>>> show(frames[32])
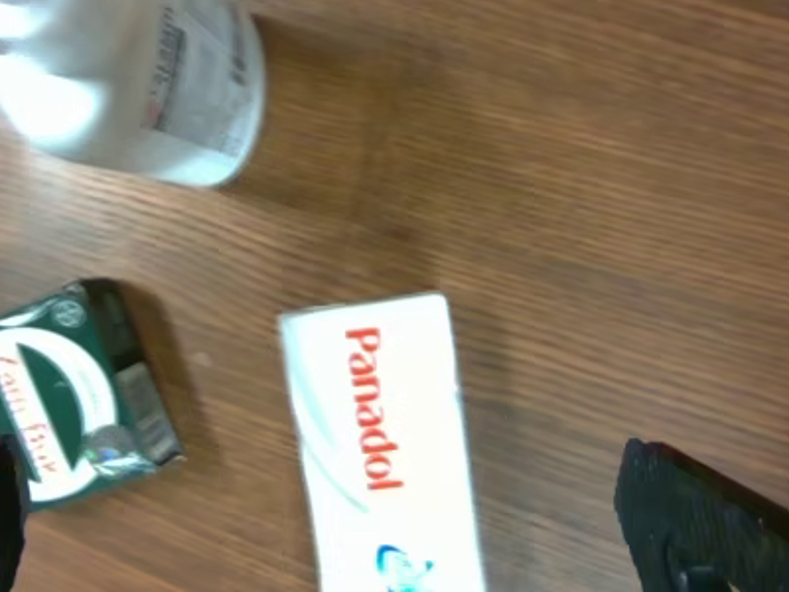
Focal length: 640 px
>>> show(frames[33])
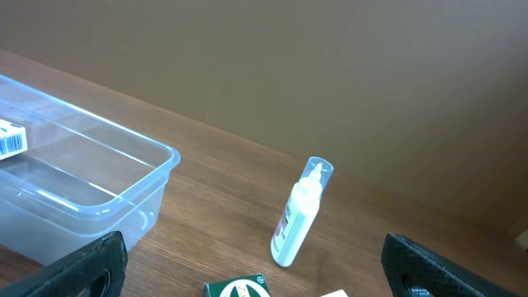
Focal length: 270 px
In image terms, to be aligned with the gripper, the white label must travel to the left.
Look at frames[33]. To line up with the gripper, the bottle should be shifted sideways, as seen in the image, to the left.
